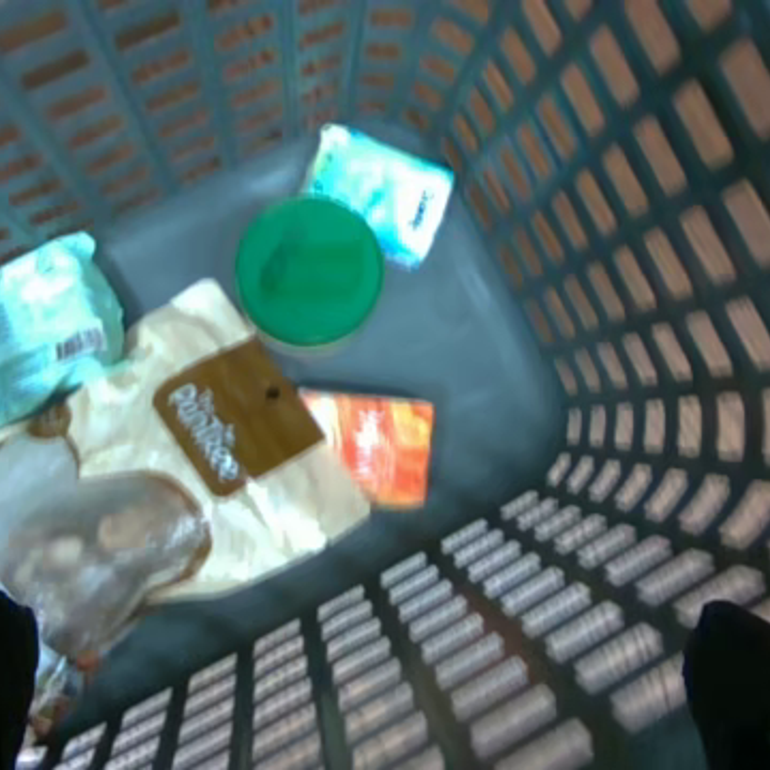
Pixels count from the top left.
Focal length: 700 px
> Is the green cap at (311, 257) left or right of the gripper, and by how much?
Left by 0.019 m.
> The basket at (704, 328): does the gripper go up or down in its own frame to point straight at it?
Down.
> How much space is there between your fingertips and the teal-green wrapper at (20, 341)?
0.307 m.
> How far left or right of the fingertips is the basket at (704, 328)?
Right by 0.129 m.
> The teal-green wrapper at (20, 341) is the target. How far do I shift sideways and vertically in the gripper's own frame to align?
Left by 0.167 m and down by 0.060 m.
